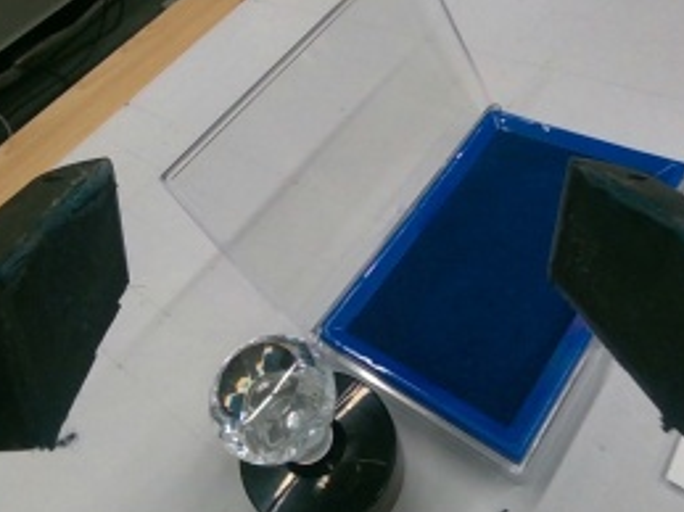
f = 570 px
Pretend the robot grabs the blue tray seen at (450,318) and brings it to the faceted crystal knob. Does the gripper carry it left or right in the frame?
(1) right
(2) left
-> 2
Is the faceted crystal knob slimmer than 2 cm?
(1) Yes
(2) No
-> 2
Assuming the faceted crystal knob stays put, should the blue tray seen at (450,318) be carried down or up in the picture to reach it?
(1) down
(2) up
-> 1
